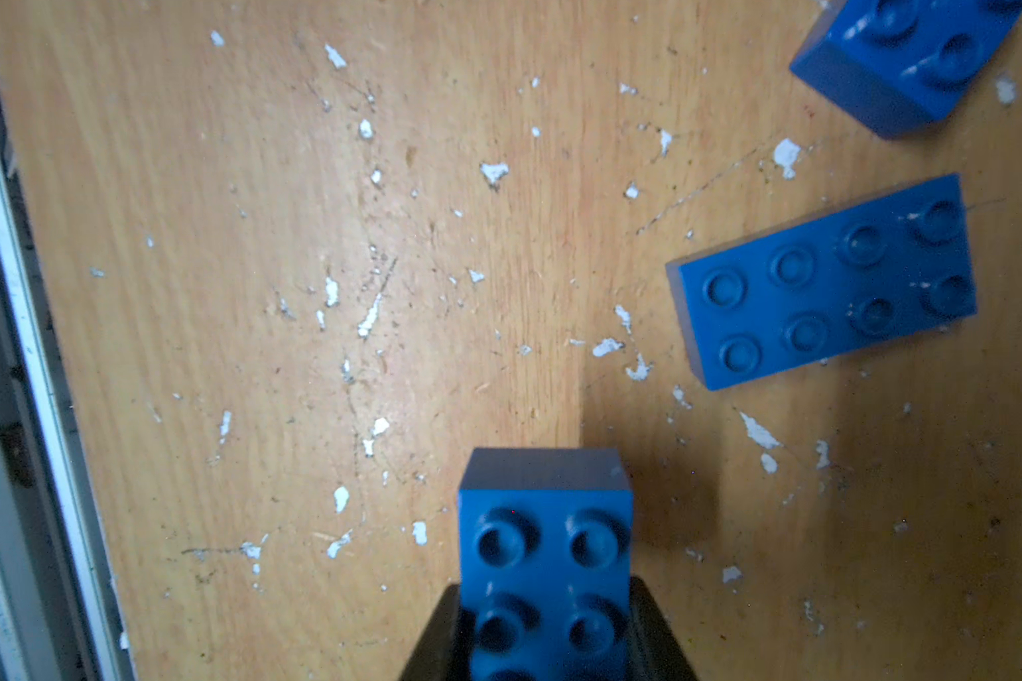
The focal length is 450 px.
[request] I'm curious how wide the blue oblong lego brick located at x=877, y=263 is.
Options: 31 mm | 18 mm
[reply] 31 mm
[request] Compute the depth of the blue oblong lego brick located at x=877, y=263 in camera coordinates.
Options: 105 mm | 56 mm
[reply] 105 mm
